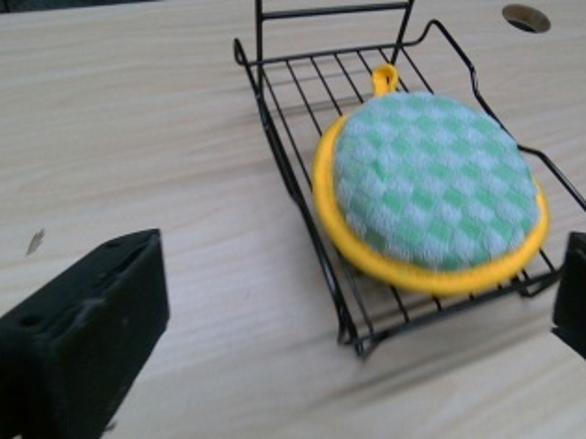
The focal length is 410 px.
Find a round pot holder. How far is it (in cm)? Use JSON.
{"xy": [432, 207], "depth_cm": 18.2}
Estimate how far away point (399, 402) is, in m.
0.199
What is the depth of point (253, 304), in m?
0.217
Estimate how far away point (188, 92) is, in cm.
29.6
